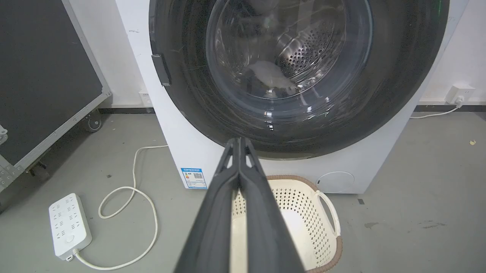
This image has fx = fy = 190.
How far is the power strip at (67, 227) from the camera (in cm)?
58.1
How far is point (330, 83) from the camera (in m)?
0.400
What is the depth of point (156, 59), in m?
0.345
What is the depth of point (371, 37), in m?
0.308
